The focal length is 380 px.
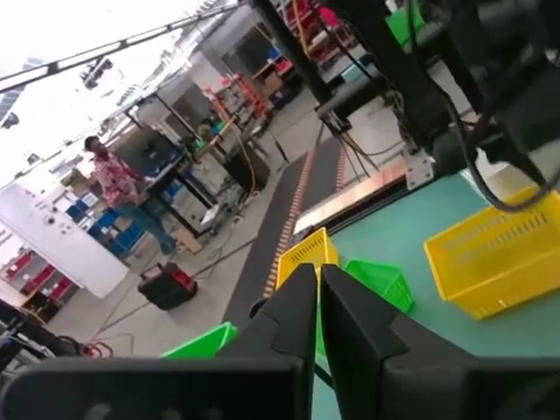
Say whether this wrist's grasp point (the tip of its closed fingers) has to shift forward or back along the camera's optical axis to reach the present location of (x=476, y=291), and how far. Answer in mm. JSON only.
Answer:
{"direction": "forward", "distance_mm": 277}

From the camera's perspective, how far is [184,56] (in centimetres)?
475.0

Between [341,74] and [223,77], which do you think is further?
[223,77]

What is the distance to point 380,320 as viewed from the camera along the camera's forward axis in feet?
0.228

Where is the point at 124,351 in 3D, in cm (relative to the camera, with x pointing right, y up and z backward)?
(-138.3, -125.9, -333.8)

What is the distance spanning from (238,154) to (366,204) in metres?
3.845

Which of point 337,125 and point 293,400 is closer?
point 293,400

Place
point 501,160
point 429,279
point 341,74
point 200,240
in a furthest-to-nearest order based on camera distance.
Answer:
point 200,240
point 341,74
point 429,279
point 501,160

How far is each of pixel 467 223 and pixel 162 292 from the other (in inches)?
128.46

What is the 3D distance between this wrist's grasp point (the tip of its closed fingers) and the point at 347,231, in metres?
0.673

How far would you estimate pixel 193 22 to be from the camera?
15.245ft

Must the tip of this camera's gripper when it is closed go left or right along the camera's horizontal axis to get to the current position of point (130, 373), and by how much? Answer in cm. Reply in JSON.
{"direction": "left", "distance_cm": 2.5}

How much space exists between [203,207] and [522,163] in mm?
4462

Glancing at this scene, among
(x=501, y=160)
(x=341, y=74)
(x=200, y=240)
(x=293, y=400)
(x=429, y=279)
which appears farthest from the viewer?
(x=200, y=240)

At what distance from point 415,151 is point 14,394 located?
80.9 cm

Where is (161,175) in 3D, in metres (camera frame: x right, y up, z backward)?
(-1.346, 0.391, -4.315)

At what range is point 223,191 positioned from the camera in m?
4.689

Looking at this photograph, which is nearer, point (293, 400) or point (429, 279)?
point (293, 400)

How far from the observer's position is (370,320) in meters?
0.070

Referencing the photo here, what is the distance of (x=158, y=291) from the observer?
338.7 centimetres

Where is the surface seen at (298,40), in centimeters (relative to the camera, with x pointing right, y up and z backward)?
(4.9, 45.5, -101.4)

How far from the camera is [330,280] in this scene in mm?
90

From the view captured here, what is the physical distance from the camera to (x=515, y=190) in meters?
0.452

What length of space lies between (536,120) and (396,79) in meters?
0.306

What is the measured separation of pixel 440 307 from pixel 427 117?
0.997 feet

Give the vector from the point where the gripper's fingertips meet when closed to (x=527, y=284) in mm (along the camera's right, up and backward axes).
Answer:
(241, -55, -269)

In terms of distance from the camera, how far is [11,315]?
271.8cm
